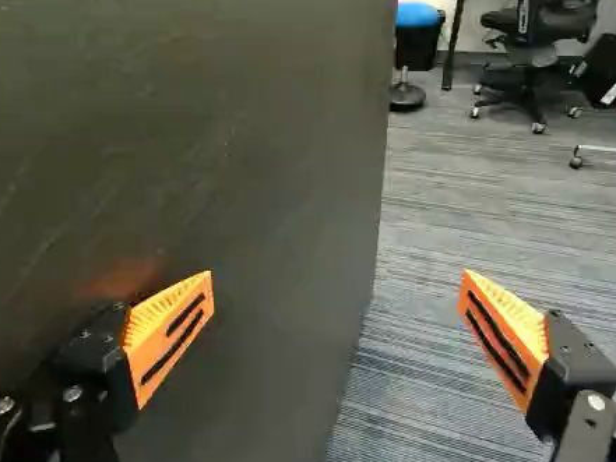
Q: Quick one: depth of the carpet @ (439, 217)? (in feet) Format: JSON
A: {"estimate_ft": 4.6}
Q: For this image, is pixel (566, 143) less than 8 feet away from the camera? Format: JSON
A: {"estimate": true}
Q: Tell me how far into the scene pixel (430, 250) sits, measured from the camera. (in feet) Format: JSON
A: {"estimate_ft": 4.3}
Q: Is it the case that pixel (594, 256) lies farther from the camera than pixel (477, 158)? Format: JSON
A: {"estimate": false}
Q: From the viewpoint of this shot, is pixel (454, 177) under 10 feet away? Format: JSON
A: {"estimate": true}
Q: Checking: how far is the carpet @ (439, 217) from pixel (566, 143)? (in feet) Format: JSON
A: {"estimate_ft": 3.3}
Q: Estimate depth: pixel (527, 413). (in feet) Format: JSON
A: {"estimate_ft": 0.4}
Q: Measure how far pixel (463, 122) and pixel (430, 250) are from each other. (in feet) Format: JSON
A: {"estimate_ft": 3.7}
